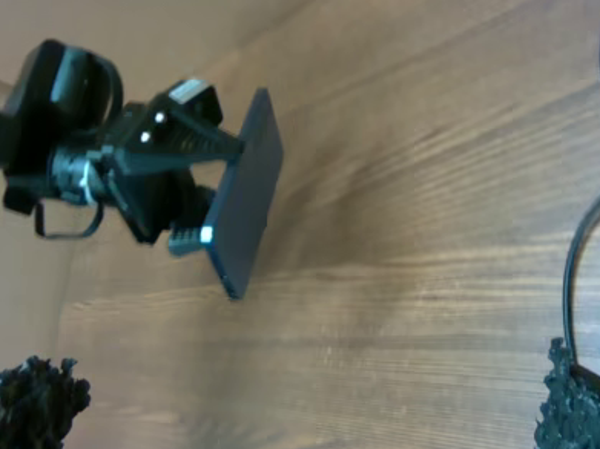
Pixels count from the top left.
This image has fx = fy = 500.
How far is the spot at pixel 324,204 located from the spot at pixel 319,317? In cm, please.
12.3
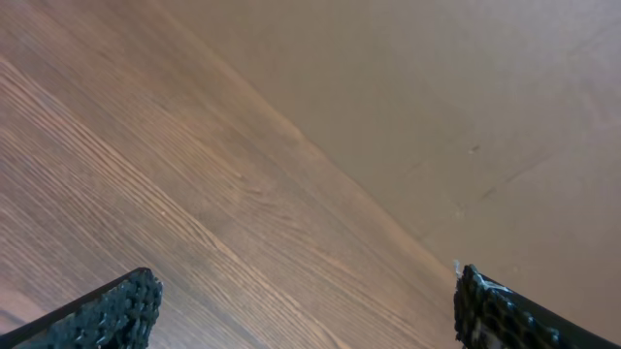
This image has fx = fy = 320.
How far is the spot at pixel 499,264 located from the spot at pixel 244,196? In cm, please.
62.1
